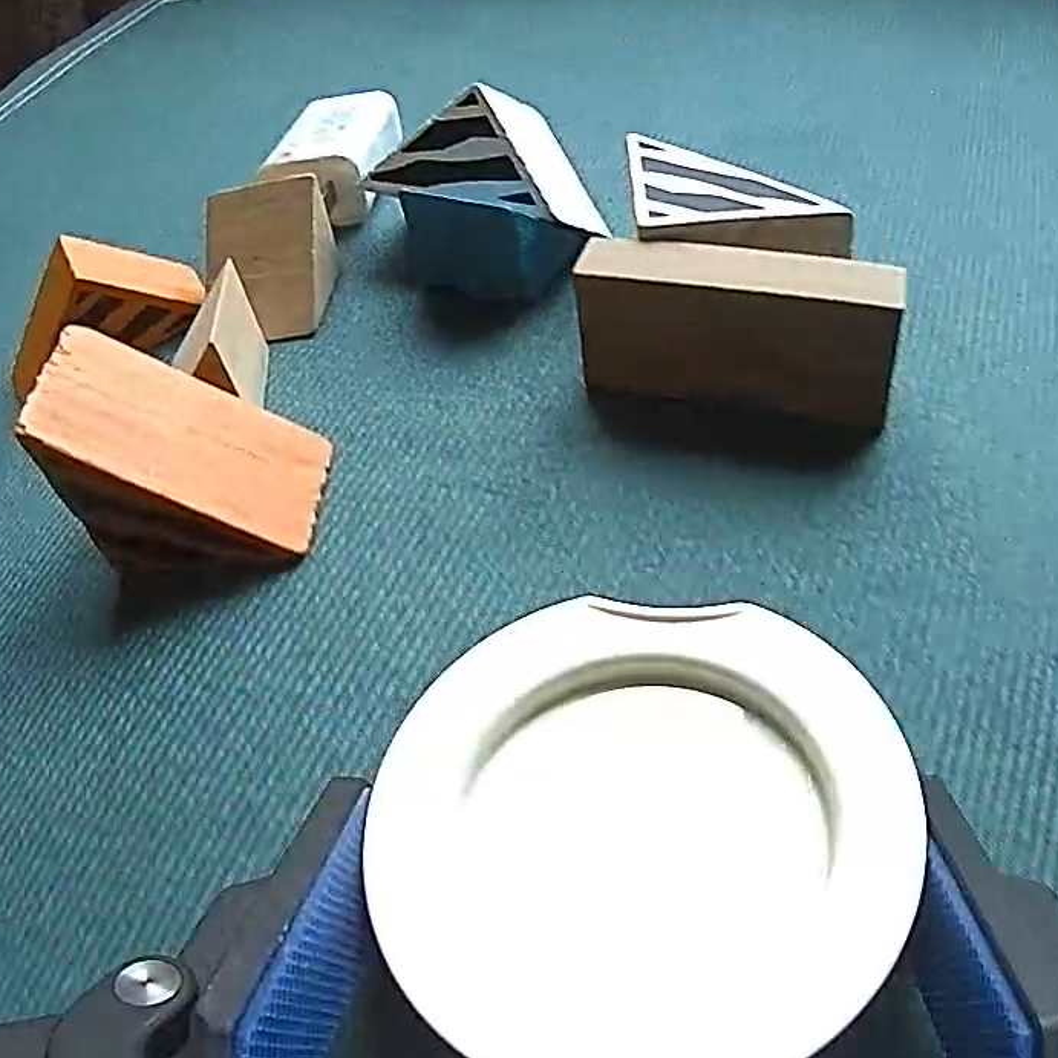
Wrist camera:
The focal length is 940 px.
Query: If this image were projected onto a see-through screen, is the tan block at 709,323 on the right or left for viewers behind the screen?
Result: left
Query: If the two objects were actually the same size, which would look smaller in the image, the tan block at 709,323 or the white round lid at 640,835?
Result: the tan block
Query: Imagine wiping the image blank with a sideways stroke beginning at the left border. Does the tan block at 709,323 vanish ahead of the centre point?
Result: no
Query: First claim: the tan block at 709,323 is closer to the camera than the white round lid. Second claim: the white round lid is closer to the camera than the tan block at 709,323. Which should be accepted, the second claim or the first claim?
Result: the second claim
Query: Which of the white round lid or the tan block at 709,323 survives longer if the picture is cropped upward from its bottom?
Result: the tan block
